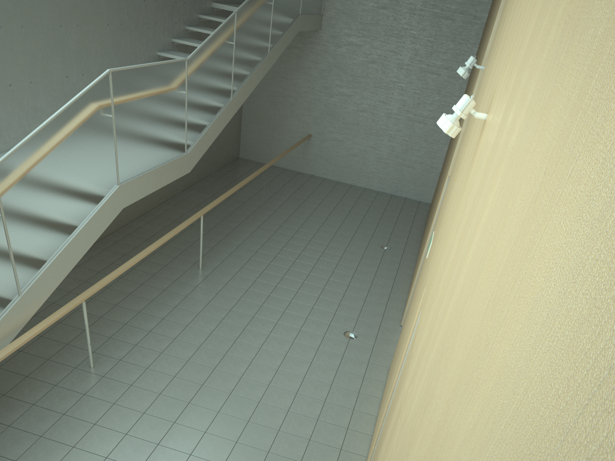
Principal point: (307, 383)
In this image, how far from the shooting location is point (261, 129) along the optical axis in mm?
11767

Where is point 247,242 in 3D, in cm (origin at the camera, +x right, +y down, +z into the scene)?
(-100, -235, 852)

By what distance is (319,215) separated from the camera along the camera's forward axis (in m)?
10.0

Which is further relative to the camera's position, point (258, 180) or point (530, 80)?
point (258, 180)

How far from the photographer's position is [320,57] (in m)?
10.6

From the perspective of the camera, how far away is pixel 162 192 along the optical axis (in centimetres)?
917

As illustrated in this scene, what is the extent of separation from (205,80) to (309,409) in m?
4.30

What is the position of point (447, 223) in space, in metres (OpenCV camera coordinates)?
(0.85, -0.97, 3.10)

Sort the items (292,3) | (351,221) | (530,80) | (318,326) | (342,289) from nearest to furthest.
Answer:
(530,80)
(318,326)
(342,289)
(292,3)
(351,221)

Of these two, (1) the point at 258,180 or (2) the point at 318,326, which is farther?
(1) the point at 258,180

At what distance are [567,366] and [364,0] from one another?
12.0 metres

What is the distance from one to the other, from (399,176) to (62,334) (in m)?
8.60

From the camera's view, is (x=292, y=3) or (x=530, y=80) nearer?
(x=530, y=80)

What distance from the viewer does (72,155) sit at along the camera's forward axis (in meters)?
4.37

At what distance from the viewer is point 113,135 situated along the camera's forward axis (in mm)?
4839

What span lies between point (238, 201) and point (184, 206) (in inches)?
44.0

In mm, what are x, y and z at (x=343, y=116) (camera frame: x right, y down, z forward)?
(794, -5841, 11155)

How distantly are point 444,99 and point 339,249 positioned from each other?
448 cm

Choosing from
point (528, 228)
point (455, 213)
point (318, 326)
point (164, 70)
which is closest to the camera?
point (528, 228)

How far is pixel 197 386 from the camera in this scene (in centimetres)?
543

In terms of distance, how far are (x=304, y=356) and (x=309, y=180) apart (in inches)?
275

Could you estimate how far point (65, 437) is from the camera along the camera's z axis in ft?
15.1

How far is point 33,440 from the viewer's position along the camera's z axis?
4.52m
